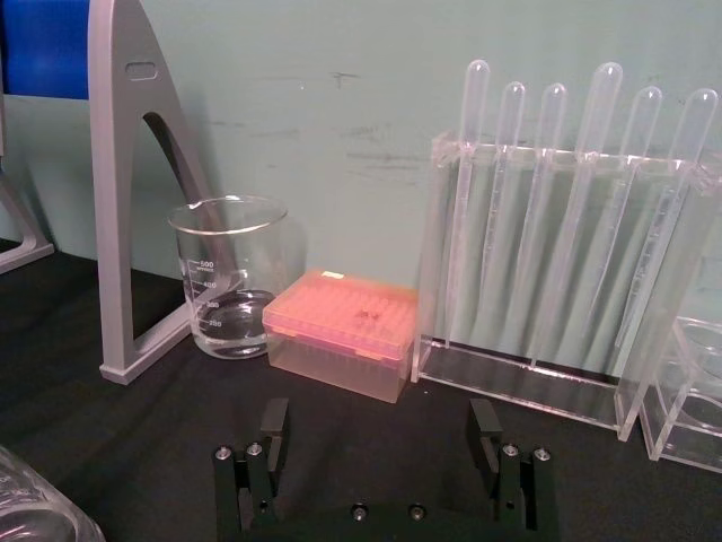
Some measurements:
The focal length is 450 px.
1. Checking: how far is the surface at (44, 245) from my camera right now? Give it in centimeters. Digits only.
55.4
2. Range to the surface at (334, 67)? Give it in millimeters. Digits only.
342
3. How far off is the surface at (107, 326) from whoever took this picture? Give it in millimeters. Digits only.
336
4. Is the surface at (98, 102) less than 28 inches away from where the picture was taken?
yep
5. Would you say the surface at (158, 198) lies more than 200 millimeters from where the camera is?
yep
